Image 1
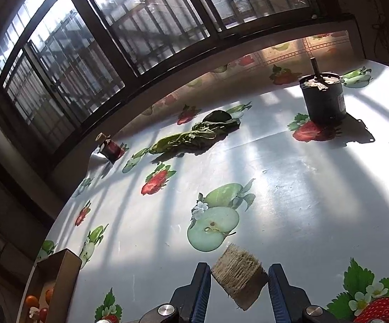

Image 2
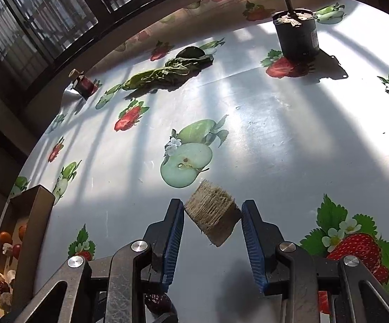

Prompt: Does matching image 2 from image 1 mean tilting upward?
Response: no

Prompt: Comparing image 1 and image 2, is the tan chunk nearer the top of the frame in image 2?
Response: yes

